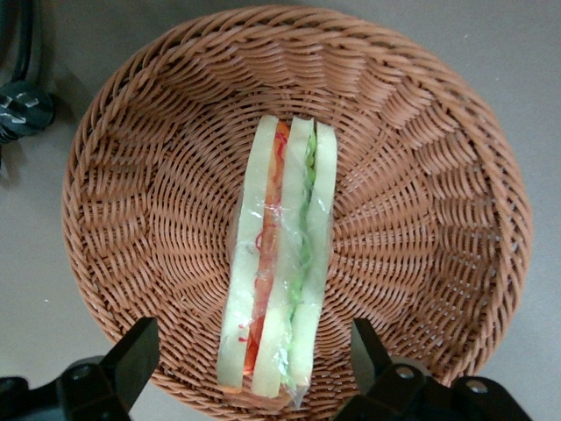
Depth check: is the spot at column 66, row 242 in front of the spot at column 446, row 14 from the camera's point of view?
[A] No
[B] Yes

A

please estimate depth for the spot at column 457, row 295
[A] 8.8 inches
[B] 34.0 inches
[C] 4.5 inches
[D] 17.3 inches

A

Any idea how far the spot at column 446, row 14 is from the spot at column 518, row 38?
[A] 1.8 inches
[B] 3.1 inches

A

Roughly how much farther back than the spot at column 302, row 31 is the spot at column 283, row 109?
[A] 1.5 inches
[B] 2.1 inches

B

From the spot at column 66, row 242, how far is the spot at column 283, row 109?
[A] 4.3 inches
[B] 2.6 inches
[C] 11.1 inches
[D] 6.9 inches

D

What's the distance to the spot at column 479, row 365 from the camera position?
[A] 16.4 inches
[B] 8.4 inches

B

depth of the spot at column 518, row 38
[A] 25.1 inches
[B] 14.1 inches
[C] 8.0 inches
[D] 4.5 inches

C

